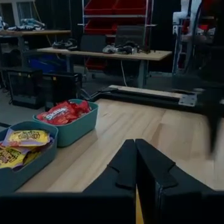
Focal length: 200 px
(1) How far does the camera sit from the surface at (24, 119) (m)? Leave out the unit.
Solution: 2.54
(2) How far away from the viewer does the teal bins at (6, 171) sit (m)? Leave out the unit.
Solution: 0.30
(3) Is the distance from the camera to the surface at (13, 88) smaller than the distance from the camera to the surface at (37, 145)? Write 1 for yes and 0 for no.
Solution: 0
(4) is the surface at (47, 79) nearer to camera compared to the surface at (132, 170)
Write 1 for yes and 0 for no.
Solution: 0
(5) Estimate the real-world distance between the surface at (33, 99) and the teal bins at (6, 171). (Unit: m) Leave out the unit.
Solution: 2.71
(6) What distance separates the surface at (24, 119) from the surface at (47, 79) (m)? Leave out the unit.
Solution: 0.59
